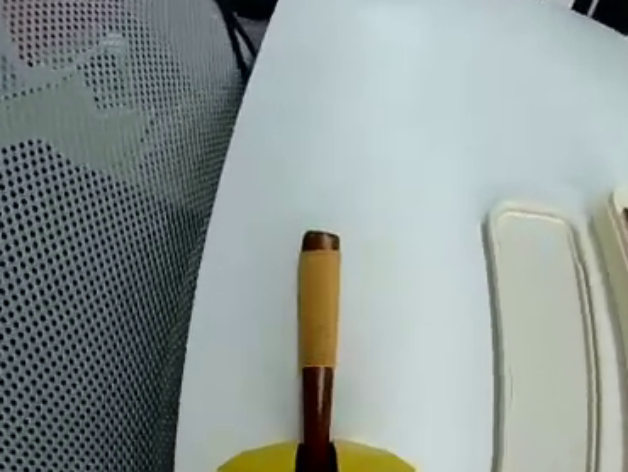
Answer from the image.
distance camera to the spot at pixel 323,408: 0.117 metres
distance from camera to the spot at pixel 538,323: 0.133 metres
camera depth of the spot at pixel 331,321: 0.132 metres
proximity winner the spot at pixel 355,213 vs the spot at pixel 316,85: the spot at pixel 355,213
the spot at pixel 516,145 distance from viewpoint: 0.182 metres
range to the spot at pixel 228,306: 0.143 metres
